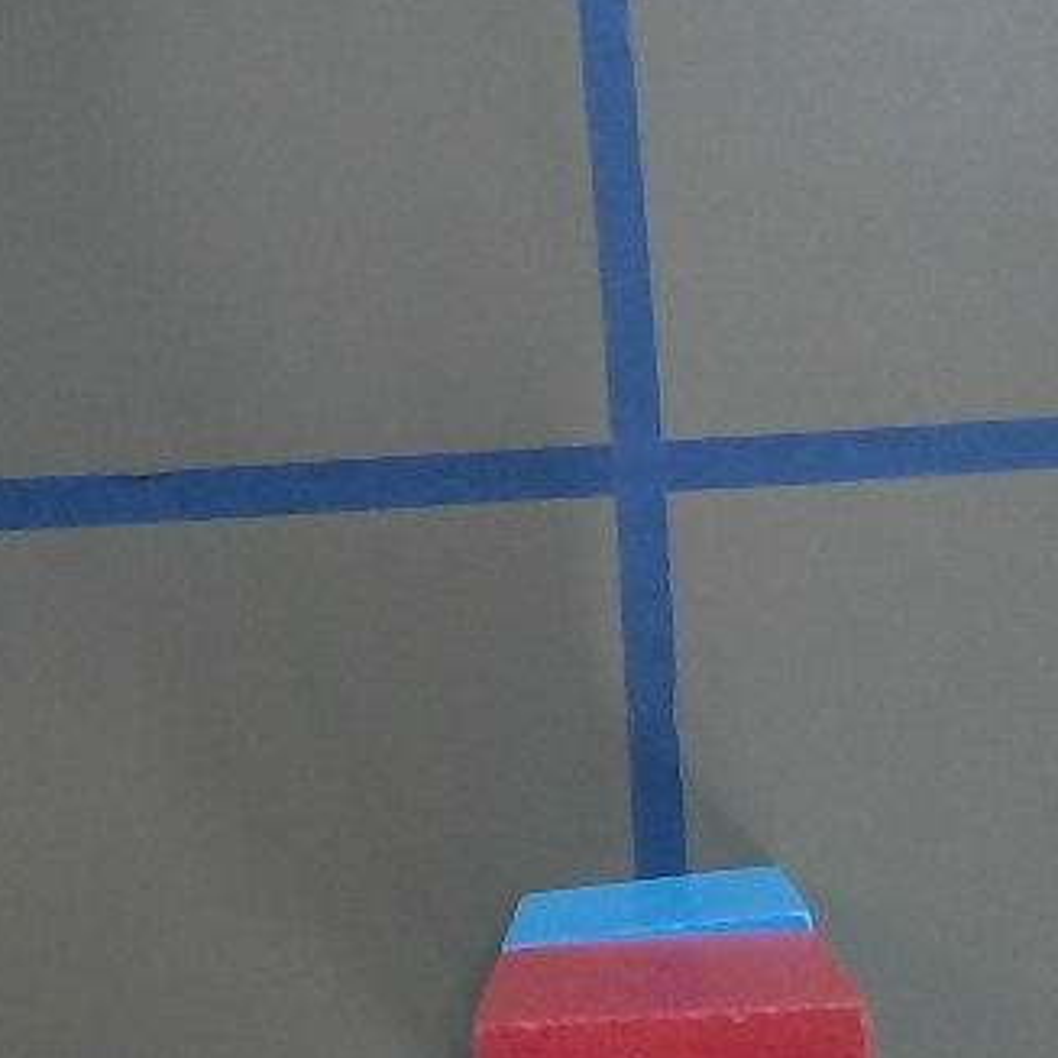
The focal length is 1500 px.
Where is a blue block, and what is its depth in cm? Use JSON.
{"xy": [755, 897], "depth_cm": 25.4}
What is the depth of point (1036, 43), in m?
0.29
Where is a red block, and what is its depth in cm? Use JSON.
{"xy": [674, 1030], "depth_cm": 19.5}
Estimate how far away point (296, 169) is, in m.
0.29
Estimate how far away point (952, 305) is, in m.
0.29
